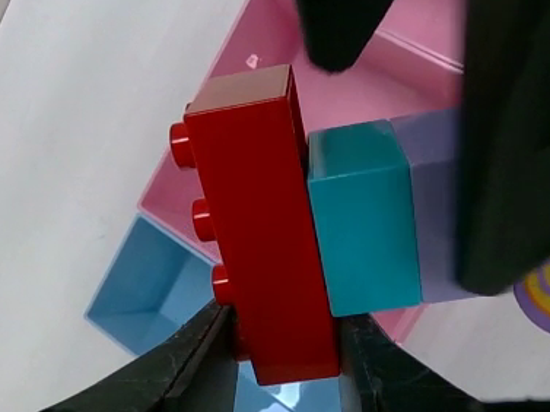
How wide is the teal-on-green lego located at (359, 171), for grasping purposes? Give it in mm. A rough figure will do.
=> 19mm
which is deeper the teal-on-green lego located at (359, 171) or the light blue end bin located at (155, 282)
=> The light blue end bin
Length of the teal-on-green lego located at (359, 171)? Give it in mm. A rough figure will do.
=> 39mm
